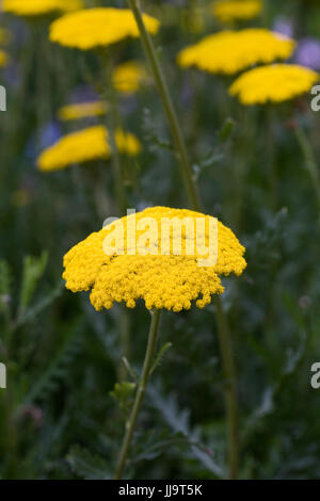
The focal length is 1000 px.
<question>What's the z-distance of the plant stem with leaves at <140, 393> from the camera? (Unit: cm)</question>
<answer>56.3 centimetres.</answer>
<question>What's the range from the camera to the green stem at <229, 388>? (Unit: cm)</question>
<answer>67.0 centimetres.</answer>
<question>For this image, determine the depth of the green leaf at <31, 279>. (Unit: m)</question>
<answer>0.656 metres.</answer>
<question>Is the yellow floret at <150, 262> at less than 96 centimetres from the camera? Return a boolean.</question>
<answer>True</answer>
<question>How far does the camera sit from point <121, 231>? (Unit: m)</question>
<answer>0.536 metres.</answer>
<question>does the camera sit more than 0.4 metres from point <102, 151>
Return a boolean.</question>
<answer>True</answer>
